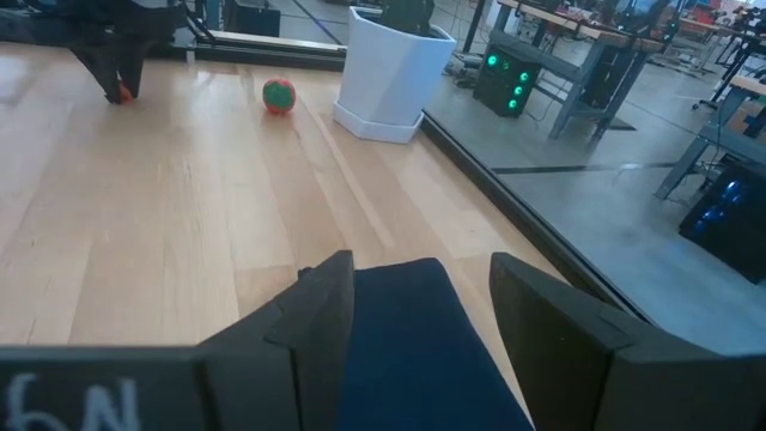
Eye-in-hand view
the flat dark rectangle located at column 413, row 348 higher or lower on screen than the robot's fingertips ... lower
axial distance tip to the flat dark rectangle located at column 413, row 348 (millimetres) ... 109
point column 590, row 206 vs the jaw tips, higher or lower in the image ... higher
